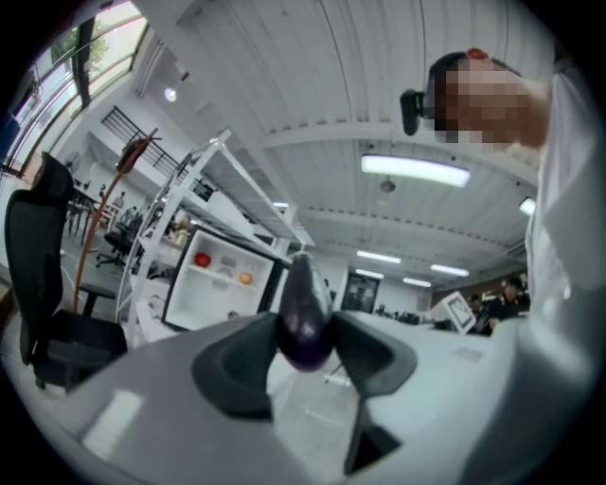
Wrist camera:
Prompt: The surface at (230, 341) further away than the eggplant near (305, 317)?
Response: Nope.

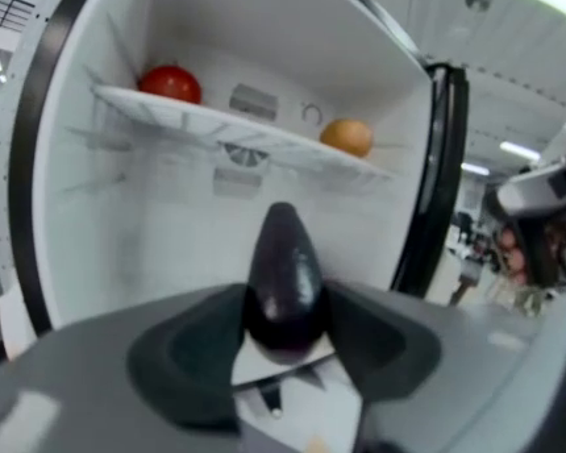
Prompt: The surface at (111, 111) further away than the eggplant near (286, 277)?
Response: Yep.

